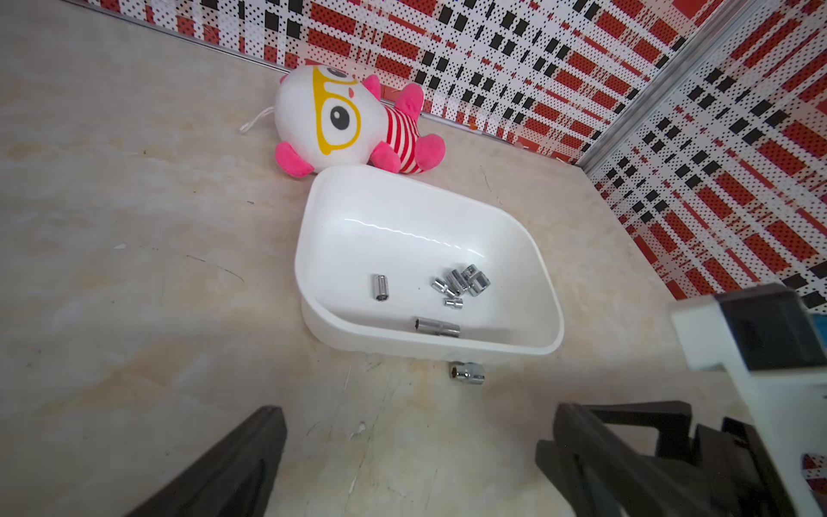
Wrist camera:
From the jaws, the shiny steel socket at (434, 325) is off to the right as seen in the photo.
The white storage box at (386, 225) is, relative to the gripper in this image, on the left.
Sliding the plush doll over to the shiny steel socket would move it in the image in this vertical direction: down.
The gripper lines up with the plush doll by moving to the left.
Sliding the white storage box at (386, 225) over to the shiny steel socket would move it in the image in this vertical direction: down.
